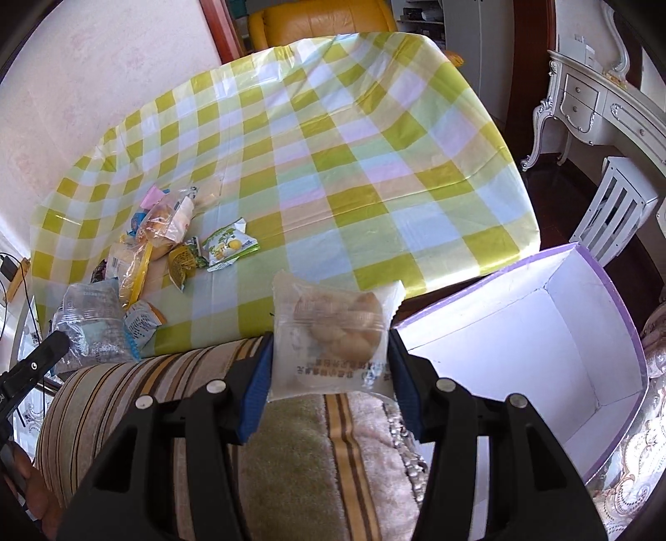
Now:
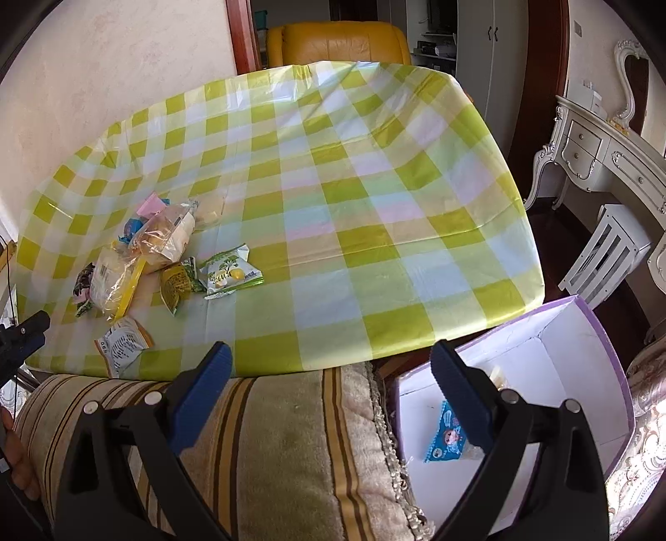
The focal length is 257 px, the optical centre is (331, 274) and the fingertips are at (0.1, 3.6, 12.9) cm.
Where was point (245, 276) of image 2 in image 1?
[242, 245]
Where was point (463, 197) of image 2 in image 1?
[448, 151]
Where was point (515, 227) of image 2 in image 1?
[503, 174]
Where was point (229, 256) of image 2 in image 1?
[227, 230]
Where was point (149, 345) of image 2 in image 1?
[162, 322]
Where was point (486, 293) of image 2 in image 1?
[477, 240]
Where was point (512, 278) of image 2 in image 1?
[504, 224]
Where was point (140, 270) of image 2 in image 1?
[148, 256]
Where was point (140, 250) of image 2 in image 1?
[146, 238]
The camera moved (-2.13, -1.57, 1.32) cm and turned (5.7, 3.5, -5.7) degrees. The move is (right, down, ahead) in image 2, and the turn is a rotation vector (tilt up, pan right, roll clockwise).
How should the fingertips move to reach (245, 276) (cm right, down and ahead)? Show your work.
Same point in image 1: (242, 245)
Lens distortion: small
Corrected for the turn = (242, 245) rotated by (-5.7, -3.5, 5.7) degrees = (227, 261)
Shift in x = 227 - 245 = -18 px
Pixels from centre = 227 - 331 = -104 px
Depth = (focal length × move right - pixels from centre × move ahead) / shift = (257 × (-2.13) - (-104) × 1.32) / (-18) = (-547.41 - (-137.28)) / (-18) = -410.13 / (-18) = 22.8 cm
Right of the camera ≈ -7.9 cm
Down from the camera ≈ 0.2 cm
Offset = (right, down, depth) - fingertips = (-7.9, 0.2, 22.8) - (0.1, 3.6, 12.9) = (-8.0, -3.4, 9.9) cm
If I closed now, would that point be between the fingertips? no
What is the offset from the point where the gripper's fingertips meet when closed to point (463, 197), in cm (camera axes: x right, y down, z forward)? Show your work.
Same point in image 1: (448, 151)
Lens distortion: too large to triangulate
Depth ≈ 29.1 cm
Right of the camera ≈ 17.0 cm
Down from the camera ≈ -9.9 cm
Offset = (right, down, depth) - fingertips = (17.0, -9.9, 29.1) - (0.1, 3.6, 12.9) = (16.9, -13.5, 16.2) cm
If I closed now, would that point be between the fingertips? no
